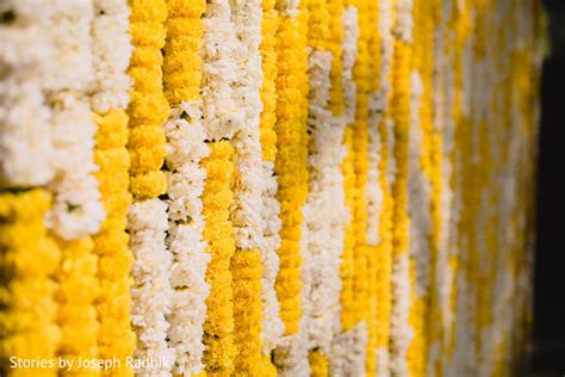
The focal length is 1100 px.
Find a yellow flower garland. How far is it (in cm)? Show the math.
Position in the image: (291, 160)
Edge pixels: (289, 334), (300, 7)
Apparent span = sqrt((300 - 289)**2 + (334 - 7)**2) = 327 px
Actual span ~ 59.1 cm
Depth = focal length * actual span / apparent span = 1100 * 59.1 / 327 = 198.8 cm
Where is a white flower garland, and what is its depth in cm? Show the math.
Position in the image: (324, 210)
Edge pixels: (324, 53), (324, 351)
Apparent span = 351 - 53 = 298 px
Actual span ~ 56.8 cm
Depth = focal length * actual span / apparent span = 1100 * 56.8 / 298 = 209.7 cm
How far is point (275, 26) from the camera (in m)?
1.955
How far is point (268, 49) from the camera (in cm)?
193.3
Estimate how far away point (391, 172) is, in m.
2.446
